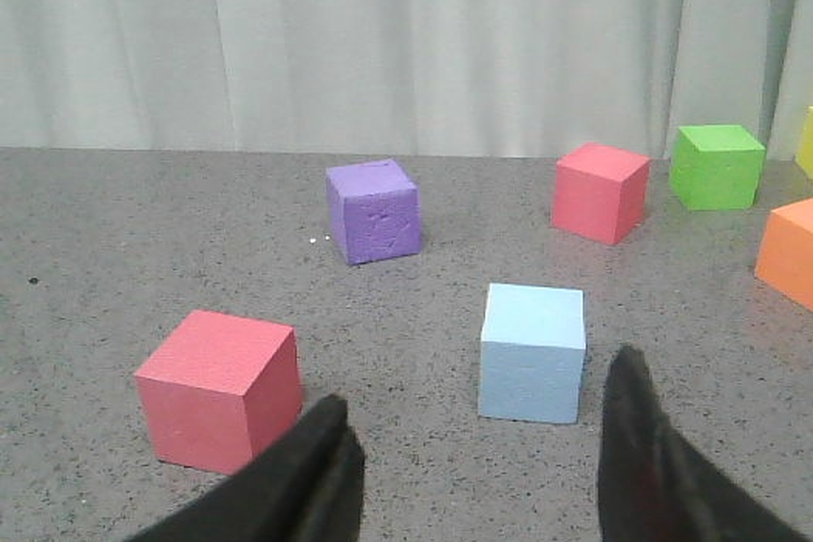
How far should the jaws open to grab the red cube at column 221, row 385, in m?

around 0.093 metres

